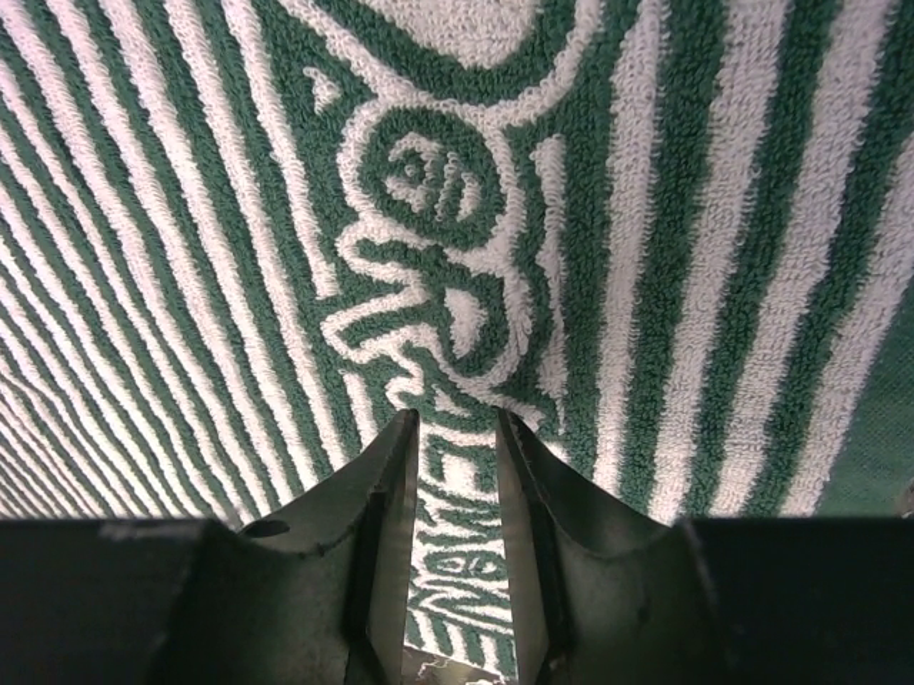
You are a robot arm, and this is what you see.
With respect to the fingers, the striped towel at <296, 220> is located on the left.
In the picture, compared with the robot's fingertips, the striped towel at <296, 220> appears higher.
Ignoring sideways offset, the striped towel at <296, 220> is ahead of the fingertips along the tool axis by 3.6 cm.
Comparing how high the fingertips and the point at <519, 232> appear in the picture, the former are lower.
